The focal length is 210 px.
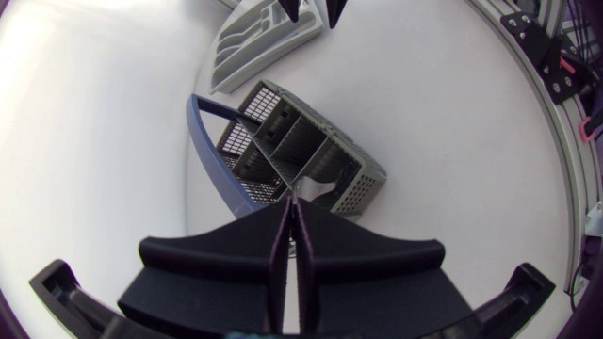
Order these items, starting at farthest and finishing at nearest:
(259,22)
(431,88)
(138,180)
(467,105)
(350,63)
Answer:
1. (259,22)
2. (138,180)
3. (350,63)
4. (431,88)
5. (467,105)

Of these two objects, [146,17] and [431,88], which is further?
[146,17]

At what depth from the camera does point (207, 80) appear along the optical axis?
722 mm

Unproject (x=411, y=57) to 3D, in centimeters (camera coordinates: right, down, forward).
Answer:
(19.7, -15.9, 29.0)

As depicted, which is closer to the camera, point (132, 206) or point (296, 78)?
point (296, 78)

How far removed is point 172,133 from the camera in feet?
2.19

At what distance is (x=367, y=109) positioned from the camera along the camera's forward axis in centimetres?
32.3

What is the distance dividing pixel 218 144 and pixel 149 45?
69.9 centimetres

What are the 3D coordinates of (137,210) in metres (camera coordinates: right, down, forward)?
(-0.451, 0.165, 0.484)

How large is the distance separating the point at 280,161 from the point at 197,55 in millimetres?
873

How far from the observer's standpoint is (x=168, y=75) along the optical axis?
0.71m

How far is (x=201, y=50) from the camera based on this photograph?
2.929 ft

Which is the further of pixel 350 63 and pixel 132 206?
pixel 132 206

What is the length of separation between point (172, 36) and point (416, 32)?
3.168ft

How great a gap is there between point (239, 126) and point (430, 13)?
0.42 meters

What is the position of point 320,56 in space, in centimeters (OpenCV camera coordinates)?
(5.9, -20.3, 41.0)

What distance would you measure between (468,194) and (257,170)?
0.32 meters

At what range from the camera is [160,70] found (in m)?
0.68

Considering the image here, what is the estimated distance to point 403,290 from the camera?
3.4cm

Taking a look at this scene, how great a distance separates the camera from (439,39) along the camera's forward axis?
260 mm

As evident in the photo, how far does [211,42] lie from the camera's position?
3.182 ft

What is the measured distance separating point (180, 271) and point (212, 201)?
0.53 metres

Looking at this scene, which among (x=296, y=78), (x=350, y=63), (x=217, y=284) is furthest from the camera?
(x=296, y=78)
